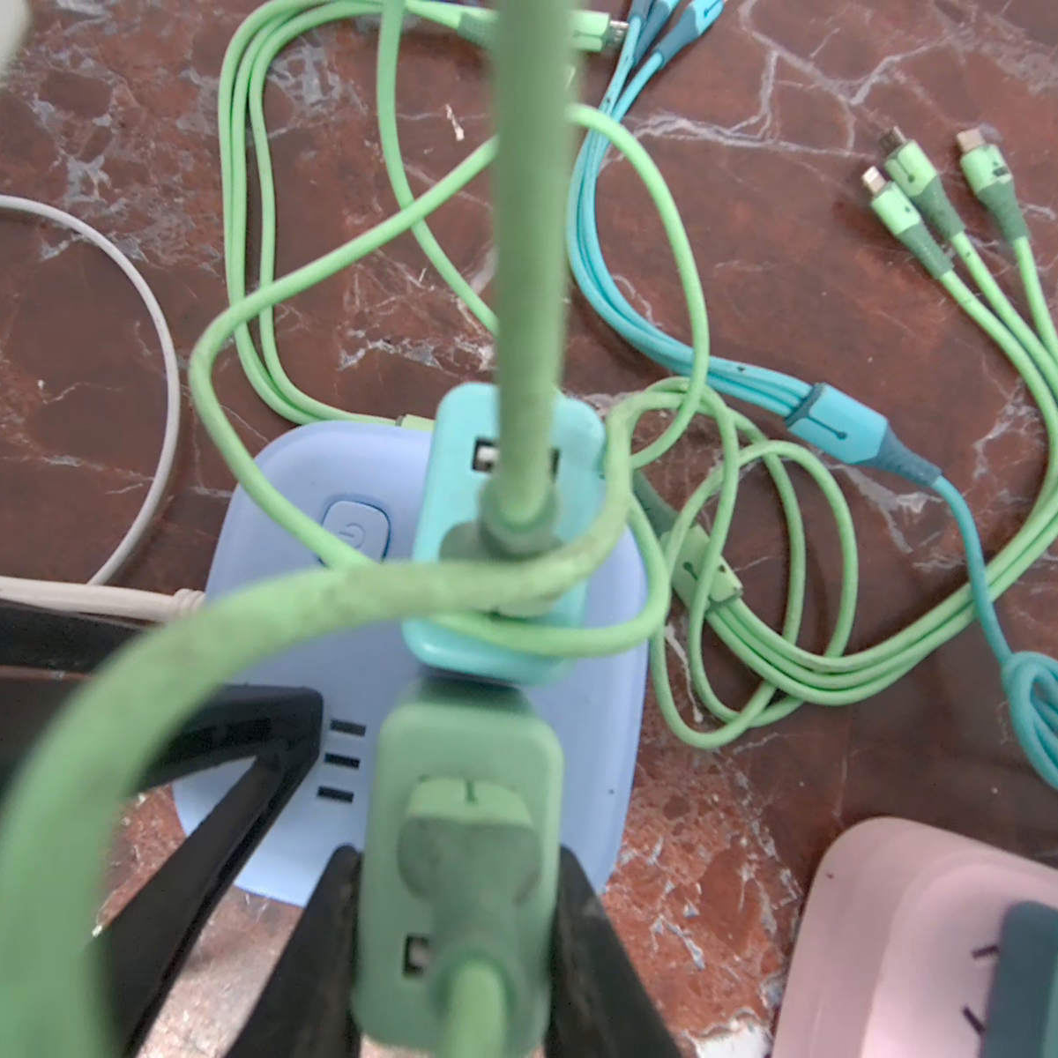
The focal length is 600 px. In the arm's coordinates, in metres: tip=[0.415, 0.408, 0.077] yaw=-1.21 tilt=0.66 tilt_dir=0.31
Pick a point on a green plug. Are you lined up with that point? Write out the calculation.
Green plug: pixel (461, 778)
Going straight down, the gripper lands at: (436, 873)
Offset right in the image: about 0.002 m
Offset up in the image: about 0.016 m
Image right, in the arm's axes = (cos(yaw), sin(yaw)) = (cos(-1.21), sin(-1.21)) = (0.353, -0.936)
Image up, in the arm's axes = (-sin(yaw), cos(yaw)) = (0.936, 0.353)
Move = offset right * image right + offset up * image up = 0.002 * (0.353, -0.936) + 0.016 * (0.936, 0.353) = (0.016, 0.004) m
New position = tip + move = (0.415, 0.408) + (0.016, 0.004) = (0.431, 0.412) m
Length of the move = sqrt(0.016^2 + 0.004^2) = 0.016 m
Lined up (within 0.02 m)? 0.016 < 0.02, so yes
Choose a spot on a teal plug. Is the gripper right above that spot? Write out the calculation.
Teal plug: pixel (443, 477)
Going straight down, the gripper lands at: (436, 873)
Offset right in the image: about 0.001 m
Offset up in the image: about 0.055 m
Image right, in the arm's axes = (cos(yaw), sin(yaw)) = (cos(-1.21), sin(-1.21)) = (0.353, -0.936)
Image up, in the arm's axes = (-sin(yaw), cos(yaw)) = (0.936, 0.353)
Move = offset right * image right + offset up * image up = 0.001 * (0.353, -0.936) + 0.055 * (0.936, 0.353) = (0.052, 0.018) m
New position = tip + move = (0.415, 0.408) + (0.052, 0.018) = (0.467, 0.426) m
Length of the move = sqrt(0.052^2 + 0.018^2) = 0.055 m
Lined up (within 0.02 m)? 0.055 >= 0.02, so no
